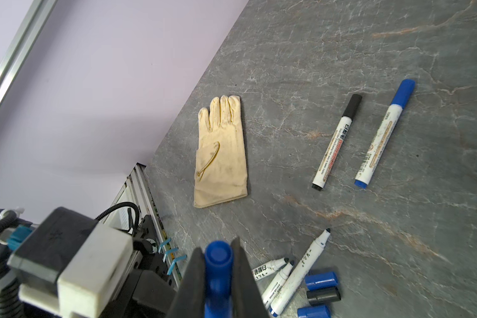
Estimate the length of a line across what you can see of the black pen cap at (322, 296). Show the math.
Real size ≈ 3.6 cm
Endpoints: (307, 299), (340, 293)
Size in pixels = √((340 − 307)² + (299 − 293)²) = 34 px
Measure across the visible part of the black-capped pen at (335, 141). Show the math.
Real size ≈ 13.6 cm
Endpoints: (316, 188), (356, 94)
Size in pixels = √((356 − 316)² + (188 − 94)²) = 102 px
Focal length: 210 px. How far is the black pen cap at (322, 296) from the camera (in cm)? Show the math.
Depth = focal length × real size ÷ size in pixels = 210 × 3.6 ÷ 34 = 22.2 cm
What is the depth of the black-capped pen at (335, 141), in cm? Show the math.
Depth = focal length × real size ÷ size in pixels = 210 × 13.6 ÷ 102 = 28.0 cm
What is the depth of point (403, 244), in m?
0.217
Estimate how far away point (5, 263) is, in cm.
11.5
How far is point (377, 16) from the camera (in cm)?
32.8
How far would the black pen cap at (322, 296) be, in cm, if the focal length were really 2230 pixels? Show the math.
Depth = focal length × real size ÷ size in pixels = 2230 × 3.6 ÷ 34 = 236.1 cm
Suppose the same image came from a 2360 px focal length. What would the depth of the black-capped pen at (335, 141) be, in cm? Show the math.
Depth = focal length × real size ÷ size in pixels = 2360 × 13.6 ÷ 102 = 314.7 cm
